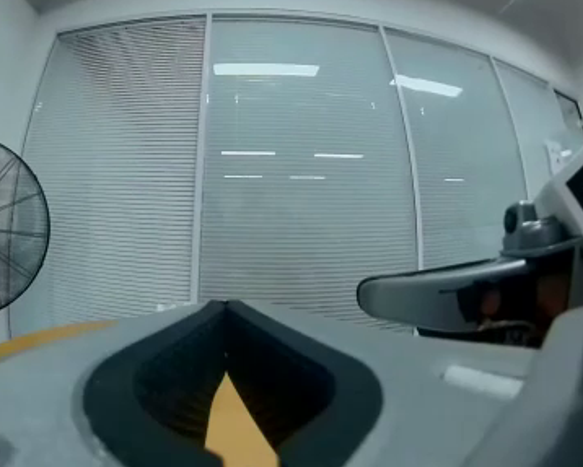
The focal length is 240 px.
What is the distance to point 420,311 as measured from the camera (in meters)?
0.138

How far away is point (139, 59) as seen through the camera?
3.152 ft

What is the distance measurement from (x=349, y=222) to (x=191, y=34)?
1.359 metres

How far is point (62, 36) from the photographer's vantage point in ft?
2.651

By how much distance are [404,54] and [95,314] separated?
233.8 centimetres

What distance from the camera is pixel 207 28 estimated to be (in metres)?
1.040

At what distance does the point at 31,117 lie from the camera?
801 mm

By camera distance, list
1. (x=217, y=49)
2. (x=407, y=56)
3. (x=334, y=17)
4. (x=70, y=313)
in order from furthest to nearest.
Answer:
(x=407, y=56)
(x=334, y=17)
(x=217, y=49)
(x=70, y=313)

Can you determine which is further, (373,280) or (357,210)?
(357,210)

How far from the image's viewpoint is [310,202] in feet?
3.870

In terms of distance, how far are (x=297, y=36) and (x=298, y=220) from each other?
3.518 feet

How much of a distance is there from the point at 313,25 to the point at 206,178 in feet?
3.824

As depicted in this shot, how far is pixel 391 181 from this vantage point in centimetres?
128.2

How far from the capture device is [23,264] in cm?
70.2

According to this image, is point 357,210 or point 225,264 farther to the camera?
point 357,210

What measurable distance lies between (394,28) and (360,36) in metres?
0.301

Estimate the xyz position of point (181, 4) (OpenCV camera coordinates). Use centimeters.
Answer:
(-60.3, -141.3, 99.5)

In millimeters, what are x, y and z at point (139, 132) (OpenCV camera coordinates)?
(-740, -487, 981)

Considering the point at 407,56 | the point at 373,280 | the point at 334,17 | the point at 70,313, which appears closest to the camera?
the point at 373,280

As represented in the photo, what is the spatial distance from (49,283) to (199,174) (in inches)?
38.57

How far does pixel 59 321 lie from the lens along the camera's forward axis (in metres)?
0.894

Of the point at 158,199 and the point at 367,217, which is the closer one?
the point at 158,199

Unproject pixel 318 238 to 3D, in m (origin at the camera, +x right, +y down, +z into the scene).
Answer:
(0.126, 0.024, 1.188)
